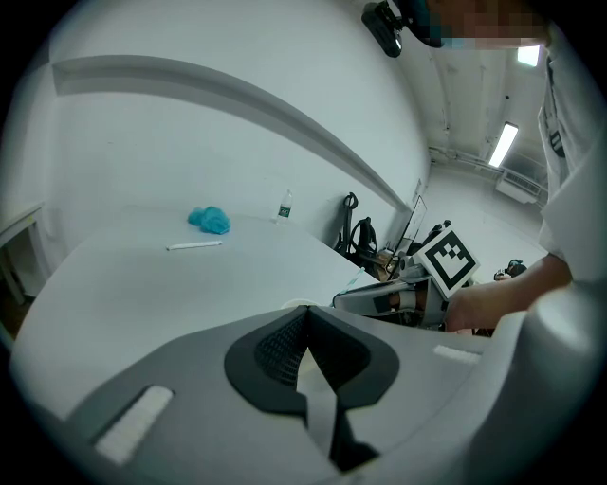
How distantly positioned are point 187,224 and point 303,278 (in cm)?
49.4

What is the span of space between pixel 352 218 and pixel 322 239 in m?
0.508

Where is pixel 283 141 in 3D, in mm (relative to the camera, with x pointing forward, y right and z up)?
(858, -148, 678)

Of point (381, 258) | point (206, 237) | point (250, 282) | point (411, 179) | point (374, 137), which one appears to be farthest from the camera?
point (381, 258)

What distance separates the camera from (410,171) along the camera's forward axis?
2042mm

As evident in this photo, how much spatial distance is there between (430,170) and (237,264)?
15.729 feet

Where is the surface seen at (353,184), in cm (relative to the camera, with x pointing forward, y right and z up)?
(146.1, 52.8, 61.9)

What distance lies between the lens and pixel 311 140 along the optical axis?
96.9cm

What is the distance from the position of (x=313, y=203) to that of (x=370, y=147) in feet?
2.718

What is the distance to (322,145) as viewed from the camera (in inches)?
40.99

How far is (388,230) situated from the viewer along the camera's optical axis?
108.13 inches

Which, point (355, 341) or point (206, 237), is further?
point (206, 237)

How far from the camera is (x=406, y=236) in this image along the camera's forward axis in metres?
2.544

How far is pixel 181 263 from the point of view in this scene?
0.287 metres

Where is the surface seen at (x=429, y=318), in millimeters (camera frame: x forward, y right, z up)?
(132, 154, -97)

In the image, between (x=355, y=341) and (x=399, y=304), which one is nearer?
(x=355, y=341)

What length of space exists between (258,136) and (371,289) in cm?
99.5

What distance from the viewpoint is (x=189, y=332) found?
6.48 inches

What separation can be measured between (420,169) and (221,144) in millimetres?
3508

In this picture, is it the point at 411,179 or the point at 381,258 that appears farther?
the point at 381,258

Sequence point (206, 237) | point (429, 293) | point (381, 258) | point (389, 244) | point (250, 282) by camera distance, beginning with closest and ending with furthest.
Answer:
point (429, 293) < point (250, 282) < point (206, 237) < point (381, 258) < point (389, 244)

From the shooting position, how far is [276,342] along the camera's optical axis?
67mm

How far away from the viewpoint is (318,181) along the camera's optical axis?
1.179 meters
